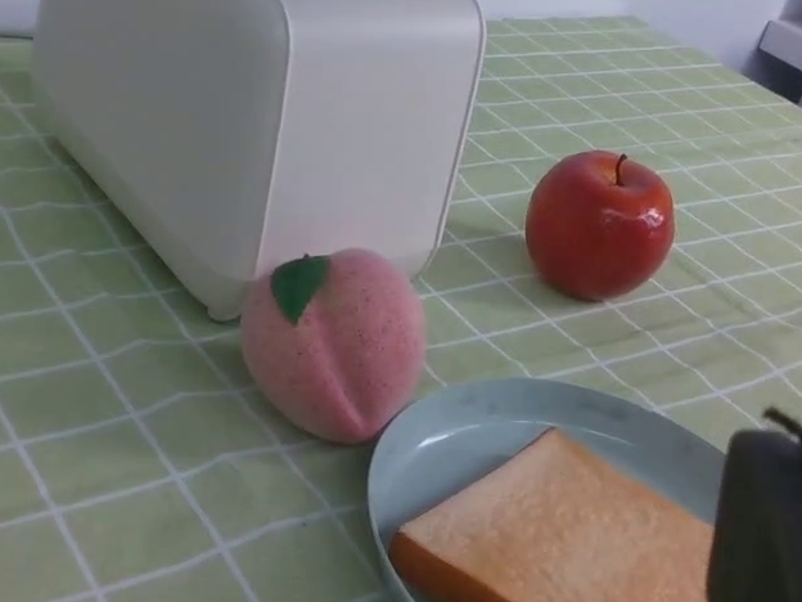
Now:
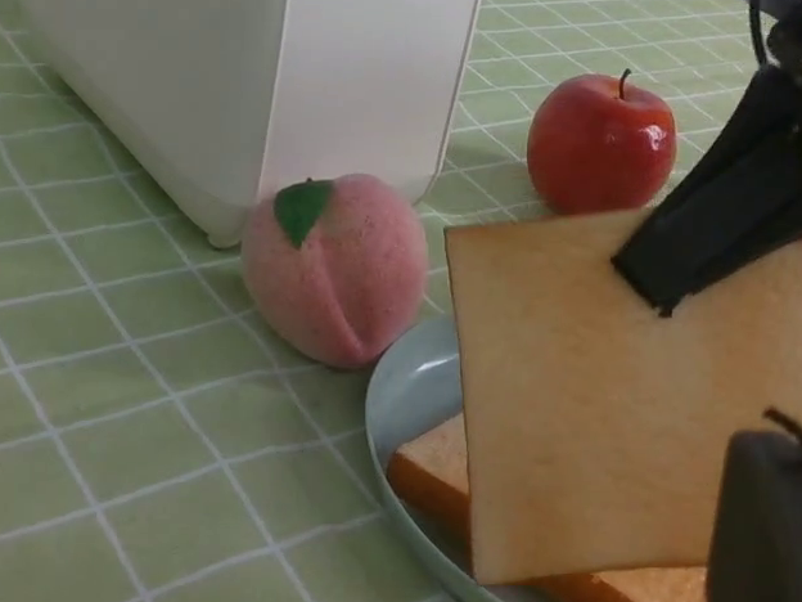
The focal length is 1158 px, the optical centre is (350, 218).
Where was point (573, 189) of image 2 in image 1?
[571, 269]
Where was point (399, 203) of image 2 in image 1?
[396, 277]
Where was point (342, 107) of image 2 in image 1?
[344, 183]
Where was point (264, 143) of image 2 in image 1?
[262, 218]
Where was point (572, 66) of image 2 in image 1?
[571, 138]
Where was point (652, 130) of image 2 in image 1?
[648, 213]
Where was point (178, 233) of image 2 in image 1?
[180, 306]
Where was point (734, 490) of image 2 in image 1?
on the gripper
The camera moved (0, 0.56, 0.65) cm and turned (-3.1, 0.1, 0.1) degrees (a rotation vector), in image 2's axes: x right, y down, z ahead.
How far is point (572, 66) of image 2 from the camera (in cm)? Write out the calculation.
Match in image 1: (571, 138)
Lens distortion: small
Corrected for the turn = (571, 138) rotated by (3.1, -0.1, -0.1) degrees = (570, 74)
Disparity in y = 74 - 66 = 8 px, too small to triangulate
Depth by eye: about 84.3 cm
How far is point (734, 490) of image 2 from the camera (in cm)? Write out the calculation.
Match in image 1: it moves with the camera, so can't triangulate
Depth by eye: about 11.1 cm
